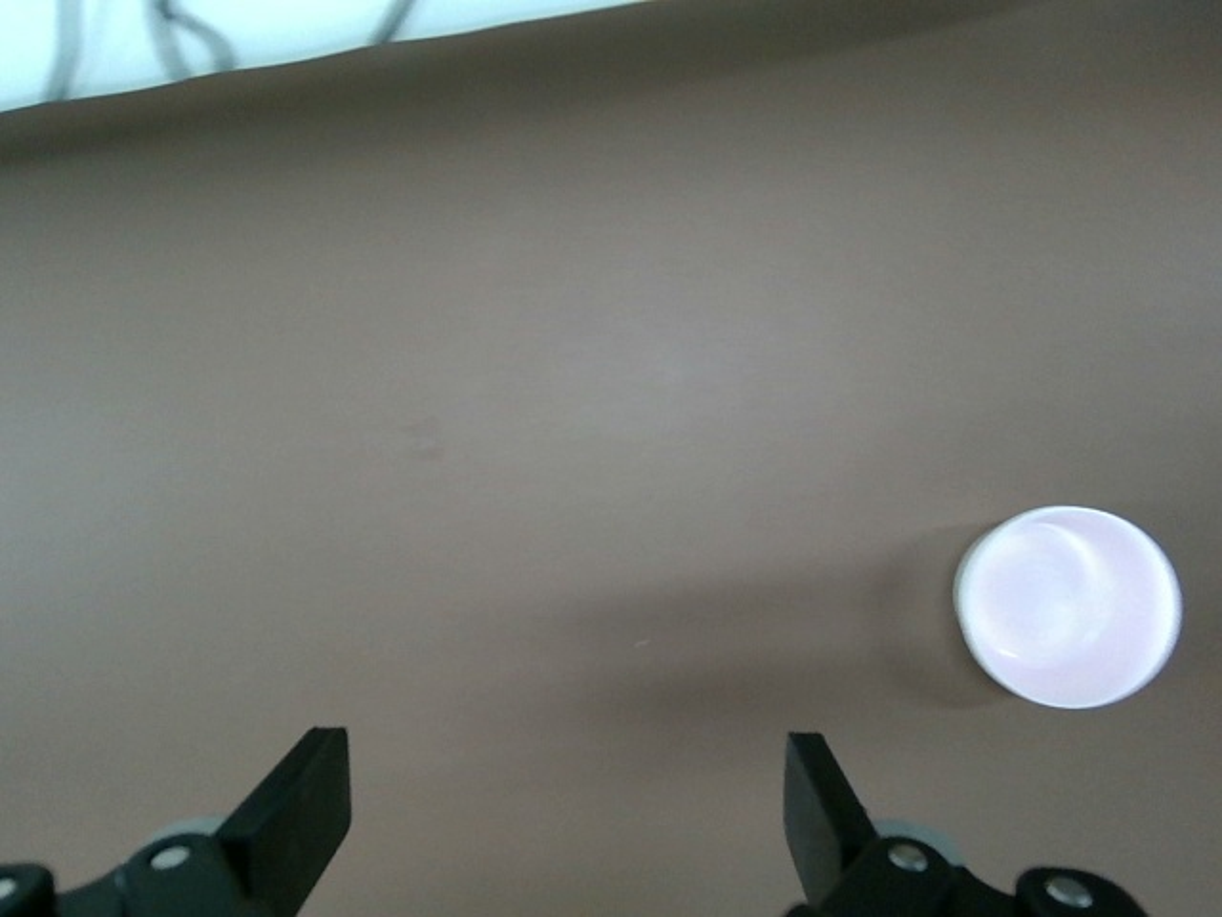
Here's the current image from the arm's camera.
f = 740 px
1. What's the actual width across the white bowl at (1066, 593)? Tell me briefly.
Width-wise, the white bowl at (1066, 593) comes in at 13.4 cm.
